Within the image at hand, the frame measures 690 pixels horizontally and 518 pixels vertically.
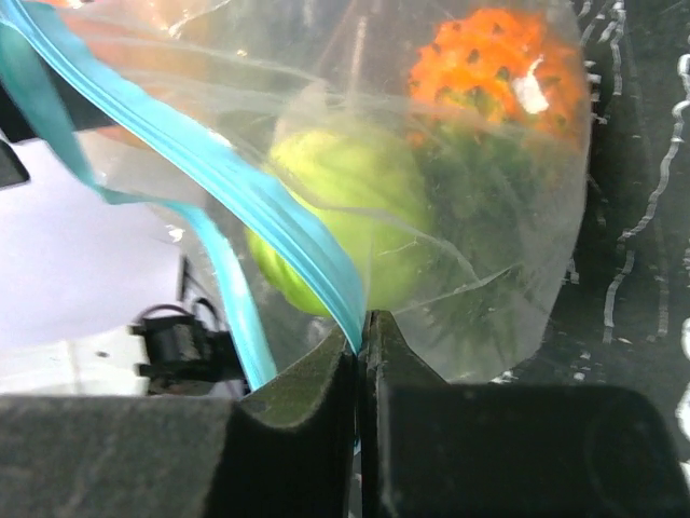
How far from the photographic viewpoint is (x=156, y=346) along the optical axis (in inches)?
20.24

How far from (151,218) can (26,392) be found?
391 mm

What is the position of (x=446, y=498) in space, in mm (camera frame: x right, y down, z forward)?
(6, 15, 29)

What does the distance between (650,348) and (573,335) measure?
0.145 ft

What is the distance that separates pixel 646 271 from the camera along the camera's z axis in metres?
0.24

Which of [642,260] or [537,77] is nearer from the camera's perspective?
[537,77]

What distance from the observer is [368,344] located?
0.363ft

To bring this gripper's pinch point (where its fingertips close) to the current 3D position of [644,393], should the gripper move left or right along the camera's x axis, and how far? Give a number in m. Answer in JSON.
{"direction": "right", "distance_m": 0.156}

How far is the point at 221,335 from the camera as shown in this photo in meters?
0.58

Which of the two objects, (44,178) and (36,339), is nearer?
(44,178)

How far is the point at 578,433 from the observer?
31mm

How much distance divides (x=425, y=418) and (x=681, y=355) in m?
0.26

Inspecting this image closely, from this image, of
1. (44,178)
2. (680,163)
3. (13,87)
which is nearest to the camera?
(13,87)

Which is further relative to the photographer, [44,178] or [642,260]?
[44,178]

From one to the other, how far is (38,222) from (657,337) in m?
0.77

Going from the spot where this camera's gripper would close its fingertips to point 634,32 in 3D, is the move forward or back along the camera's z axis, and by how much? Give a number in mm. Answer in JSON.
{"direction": "forward", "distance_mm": 95}

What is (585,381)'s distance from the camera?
10.40 inches

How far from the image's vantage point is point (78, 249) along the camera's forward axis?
74.7 centimetres

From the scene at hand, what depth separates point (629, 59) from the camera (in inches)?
9.70

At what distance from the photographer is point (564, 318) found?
0.907 ft

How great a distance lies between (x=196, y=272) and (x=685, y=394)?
0.73 metres

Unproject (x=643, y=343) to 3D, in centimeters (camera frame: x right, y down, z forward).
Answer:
(16.2, 4.6, 23.8)

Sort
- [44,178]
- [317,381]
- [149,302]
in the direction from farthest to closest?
[149,302]
[44,178]
[317,381]

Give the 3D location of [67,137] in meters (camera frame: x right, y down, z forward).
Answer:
(-0.111, -0.049, 0.198)

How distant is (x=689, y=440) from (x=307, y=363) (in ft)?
0.76

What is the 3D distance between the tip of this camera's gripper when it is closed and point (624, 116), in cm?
20.6

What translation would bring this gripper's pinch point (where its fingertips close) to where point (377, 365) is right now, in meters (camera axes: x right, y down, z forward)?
(0.001, 0.002, -0.057)
